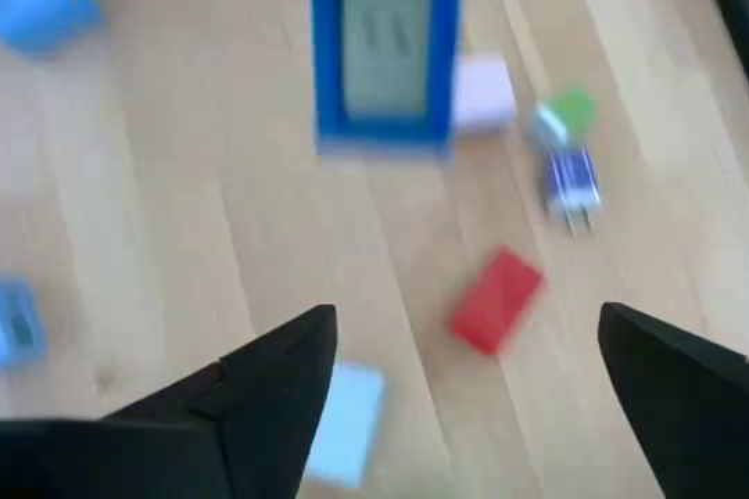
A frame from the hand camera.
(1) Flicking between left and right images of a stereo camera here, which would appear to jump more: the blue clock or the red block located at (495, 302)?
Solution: The blue clock
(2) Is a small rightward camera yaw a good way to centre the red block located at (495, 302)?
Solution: Yes
